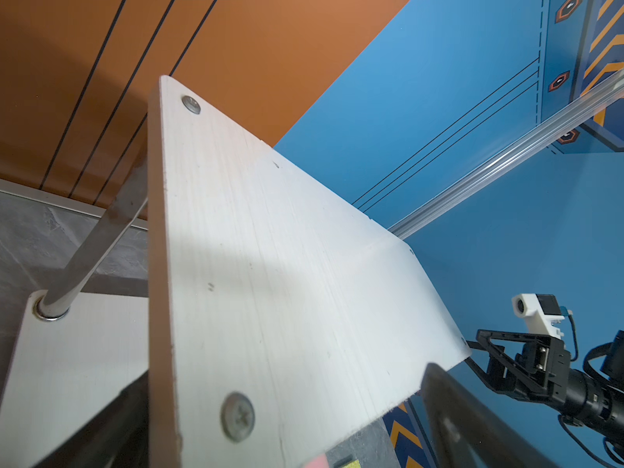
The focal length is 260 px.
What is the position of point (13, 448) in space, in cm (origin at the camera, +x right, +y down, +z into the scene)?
(-25.4, 17.0, 20.8)

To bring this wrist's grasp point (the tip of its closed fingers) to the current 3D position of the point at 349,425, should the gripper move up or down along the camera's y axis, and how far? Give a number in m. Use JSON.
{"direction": "down", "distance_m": 0.035}

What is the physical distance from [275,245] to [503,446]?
119mm

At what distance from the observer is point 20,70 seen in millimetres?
286

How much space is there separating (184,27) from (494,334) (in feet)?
1.82

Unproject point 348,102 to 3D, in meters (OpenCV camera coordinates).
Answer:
(0.066, -0.230, 0.492)

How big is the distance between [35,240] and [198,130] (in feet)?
1.25

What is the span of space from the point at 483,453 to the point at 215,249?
107 millimetres

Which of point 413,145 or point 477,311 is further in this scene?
point 477,311

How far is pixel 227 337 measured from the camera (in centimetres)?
9.4

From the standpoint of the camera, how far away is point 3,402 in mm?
216

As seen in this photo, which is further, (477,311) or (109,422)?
(477,311)

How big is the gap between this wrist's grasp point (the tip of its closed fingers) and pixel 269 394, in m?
0.01

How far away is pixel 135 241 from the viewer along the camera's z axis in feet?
1.51

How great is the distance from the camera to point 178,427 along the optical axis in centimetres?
6.9

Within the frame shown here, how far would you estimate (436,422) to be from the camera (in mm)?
90

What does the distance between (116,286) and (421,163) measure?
28.36 inches

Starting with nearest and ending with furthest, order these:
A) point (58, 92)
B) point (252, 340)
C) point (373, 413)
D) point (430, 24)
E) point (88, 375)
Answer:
point (252, 340) < point (373, 413) < point (88, 375) < point (58, 92) < point (430, 24)

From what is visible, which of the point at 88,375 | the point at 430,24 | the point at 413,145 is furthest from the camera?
the point at 413,145

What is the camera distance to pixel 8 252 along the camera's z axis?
1.033 feet

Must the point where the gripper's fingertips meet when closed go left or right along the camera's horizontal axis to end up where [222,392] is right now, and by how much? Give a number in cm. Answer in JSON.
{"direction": "left", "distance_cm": 2.2}

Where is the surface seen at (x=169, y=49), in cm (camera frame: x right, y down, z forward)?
(-18.7, -22.5, 32.5)

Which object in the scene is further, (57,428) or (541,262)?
(541,262)

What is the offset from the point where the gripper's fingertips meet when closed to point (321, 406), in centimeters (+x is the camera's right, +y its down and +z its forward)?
(1.1, 2.2, 2.4)

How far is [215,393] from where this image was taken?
0.08 meters

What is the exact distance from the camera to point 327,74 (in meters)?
0.43

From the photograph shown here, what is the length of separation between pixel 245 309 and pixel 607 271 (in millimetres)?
891
